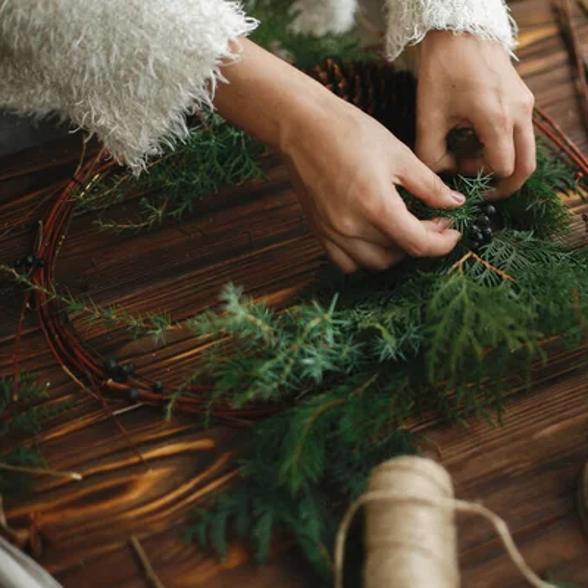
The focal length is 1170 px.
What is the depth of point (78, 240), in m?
0.882
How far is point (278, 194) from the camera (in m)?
0.915
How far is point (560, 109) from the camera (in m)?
0.978
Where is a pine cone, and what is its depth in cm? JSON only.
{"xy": [374, 91], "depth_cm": 87.9}
